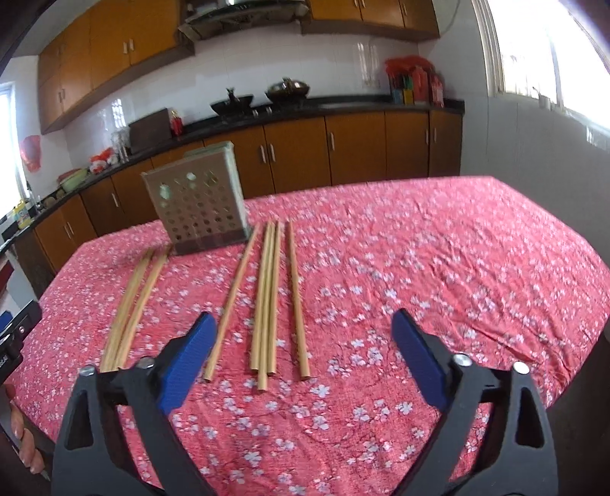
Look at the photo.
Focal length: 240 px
How far apart are the point at (294, 369) and the point at (381, 161) in real space, point to point (m)?
Answer: 1.60 meters
Is the point at (294, 369) at less than 0.076 meters from the camera?
Answer: no
Based on this photo, what's the distance between the point at (482, 253) and the point at (198, 95) (m)?
Answer: 2.09 meters
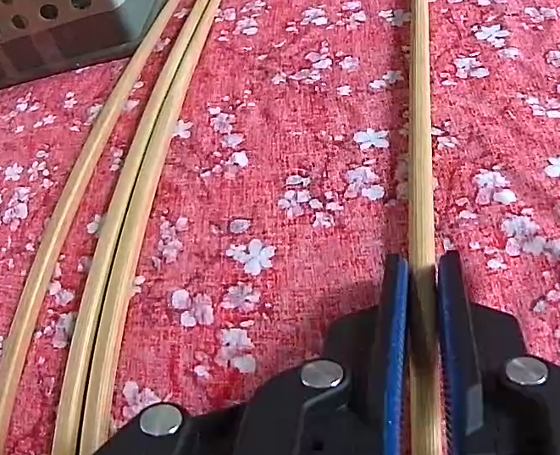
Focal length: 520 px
How far apart are the point at (457, 326) and the point at (126, 69) in real space, point to point (m)?
Answer: 0.17 meters
Is the point at (126, 69) at less than 0.1 meters from the camera?
Answer: no
Based on this photo, what's the distance between the point at (392, 124) and the point at (154, 442) (m)?
Answer: 0.12 meters
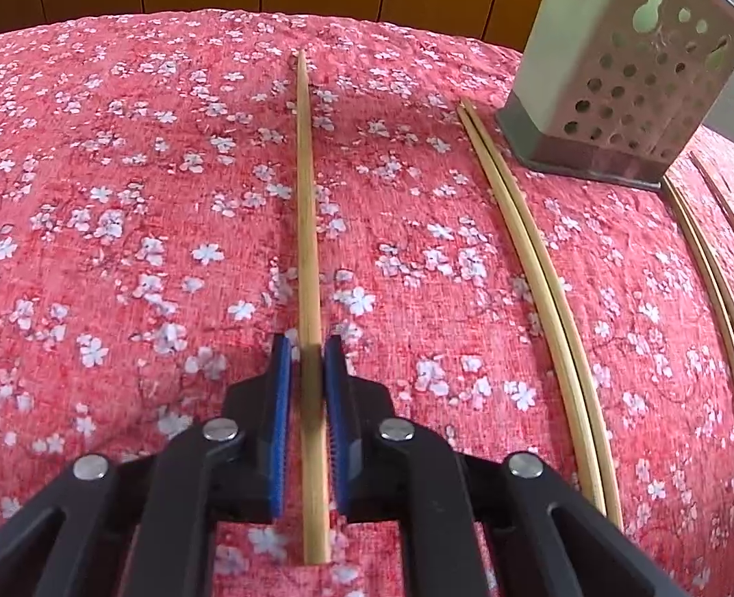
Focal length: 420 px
How far apart are the point at (111, 313) and the point at (278, 489) in real space, point to point (m)?
Answer: 0.09 meters
Is the point at (98, 350) at less than 0.06 meters from the camera?
Answer: no
Based on this photo, what's the distance between the point at (98, 350) and the point at (530, 89) (m)?
Answer: 0.24 meters
